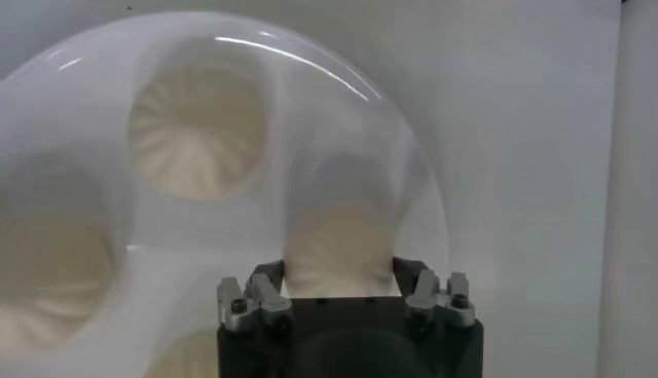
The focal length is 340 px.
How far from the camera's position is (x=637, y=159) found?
299 mm

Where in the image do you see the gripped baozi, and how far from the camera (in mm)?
(339,252), 230 mm

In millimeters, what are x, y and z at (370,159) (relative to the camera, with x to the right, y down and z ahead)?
(28, -25, 244)

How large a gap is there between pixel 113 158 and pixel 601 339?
0.427 meters

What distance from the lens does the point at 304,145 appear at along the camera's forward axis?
240mm

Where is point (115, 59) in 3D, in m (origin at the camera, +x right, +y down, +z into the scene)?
(-0.129, -0.082, 0.201)

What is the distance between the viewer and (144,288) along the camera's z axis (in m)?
0.227

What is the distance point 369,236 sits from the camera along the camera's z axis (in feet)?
0.766

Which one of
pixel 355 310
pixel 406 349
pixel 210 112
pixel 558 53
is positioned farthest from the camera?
pixel 558 53

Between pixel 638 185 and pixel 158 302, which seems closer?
pixel 158 302

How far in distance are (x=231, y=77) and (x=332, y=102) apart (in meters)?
0.067

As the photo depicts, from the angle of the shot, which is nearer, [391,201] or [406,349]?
[406,349]

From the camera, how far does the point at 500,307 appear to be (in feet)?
0.936

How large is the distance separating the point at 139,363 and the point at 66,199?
4.66 inches

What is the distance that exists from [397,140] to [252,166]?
0.101 metres

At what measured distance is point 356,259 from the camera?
9.05 inches

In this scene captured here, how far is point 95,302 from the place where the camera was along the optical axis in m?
0.196

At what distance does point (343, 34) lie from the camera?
0.820ft
